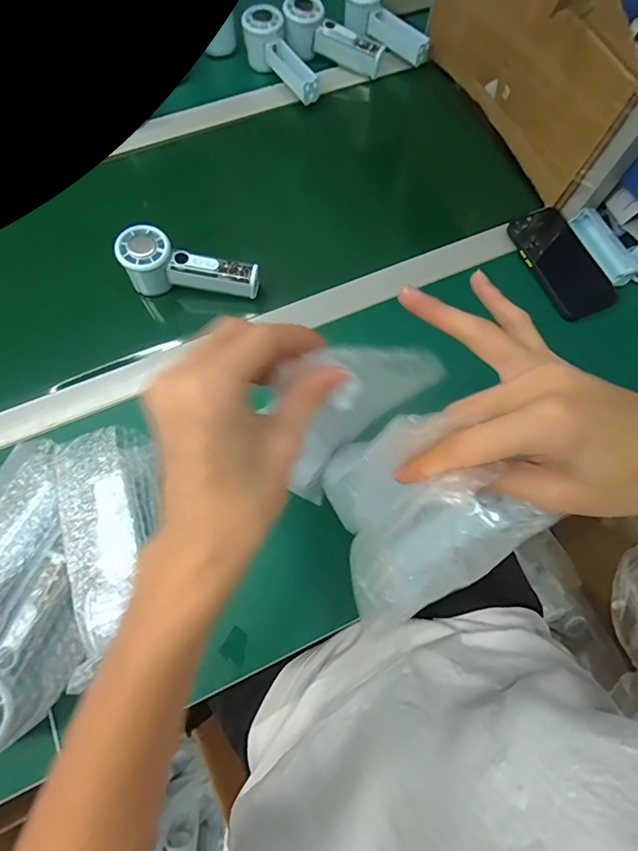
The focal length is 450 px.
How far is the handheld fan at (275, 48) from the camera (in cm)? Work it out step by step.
Opposite edges: (250, 6), (306, 106)
Physical size ≈ 16.1 cm
Apparent size = √((306 - 250)² + (106 - 6)²) = 115 px
Depth = focal length × physical size / apparent size = 450 × 16.1 / 115 = 63.0 cm
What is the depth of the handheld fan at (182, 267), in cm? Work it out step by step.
Opposite edges: (113, 244), (256, 297)
Physical size ≈ 17.4 cm
Apparent size = √((256 - 113)² + (297 - 244)²) = 153 px
Depth = focal length × physical size / apparent size = 450 × 17.4 / 153 = 51.2 cm
